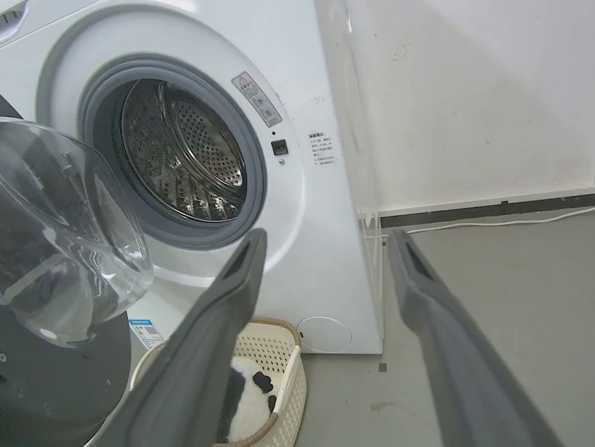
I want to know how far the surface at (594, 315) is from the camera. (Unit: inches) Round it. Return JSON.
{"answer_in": 23}
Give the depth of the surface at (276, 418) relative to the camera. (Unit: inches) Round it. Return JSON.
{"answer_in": 17}
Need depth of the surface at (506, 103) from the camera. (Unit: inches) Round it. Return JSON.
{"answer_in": 31}
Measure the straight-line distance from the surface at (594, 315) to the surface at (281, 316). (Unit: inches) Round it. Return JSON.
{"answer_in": 26}
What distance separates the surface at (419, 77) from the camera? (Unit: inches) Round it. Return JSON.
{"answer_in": 32}
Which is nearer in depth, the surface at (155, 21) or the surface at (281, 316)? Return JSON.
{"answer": "surface at (155, 21)"}
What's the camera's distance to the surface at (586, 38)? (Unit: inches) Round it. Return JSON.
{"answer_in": 26}
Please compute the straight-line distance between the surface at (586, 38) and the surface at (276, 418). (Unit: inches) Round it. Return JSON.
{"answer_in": 42}
